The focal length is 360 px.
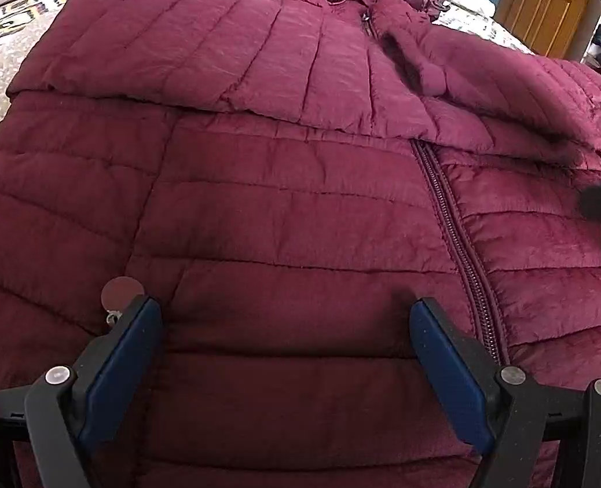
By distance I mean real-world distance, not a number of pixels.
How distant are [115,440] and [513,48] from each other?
80.5cm

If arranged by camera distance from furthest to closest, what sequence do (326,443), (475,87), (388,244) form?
(475,87) > (388,244) > (326,443)

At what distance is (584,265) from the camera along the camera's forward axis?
0.148 metres

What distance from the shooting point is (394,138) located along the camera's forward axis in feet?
0.614

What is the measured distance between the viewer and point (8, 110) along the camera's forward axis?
14.3cm

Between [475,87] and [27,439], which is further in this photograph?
[475,87]

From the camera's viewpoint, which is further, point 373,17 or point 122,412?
point 373,17

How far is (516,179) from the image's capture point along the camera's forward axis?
0.606ft

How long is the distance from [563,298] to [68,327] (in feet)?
0.657

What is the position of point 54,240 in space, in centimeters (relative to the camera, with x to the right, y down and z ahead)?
(-9.1, 0.1, 11.0)

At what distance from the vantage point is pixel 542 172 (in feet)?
0.645

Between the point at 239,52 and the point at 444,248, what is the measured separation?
153 mm

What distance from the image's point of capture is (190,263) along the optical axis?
0.398 ft

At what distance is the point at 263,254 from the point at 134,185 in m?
0.063

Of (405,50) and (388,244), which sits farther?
(405,50)

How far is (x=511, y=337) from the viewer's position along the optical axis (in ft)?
0.391

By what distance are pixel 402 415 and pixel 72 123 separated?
18.9cm

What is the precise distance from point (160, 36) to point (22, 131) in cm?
9.7

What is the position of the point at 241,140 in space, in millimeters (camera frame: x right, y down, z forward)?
(-28, -50, 165)

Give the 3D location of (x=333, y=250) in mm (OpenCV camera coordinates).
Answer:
(12, 3, 134)

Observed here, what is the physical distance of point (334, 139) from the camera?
0.576ft

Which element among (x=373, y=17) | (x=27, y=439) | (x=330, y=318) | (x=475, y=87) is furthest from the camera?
(x=373, y=17)

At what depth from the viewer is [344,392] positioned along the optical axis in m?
0.103
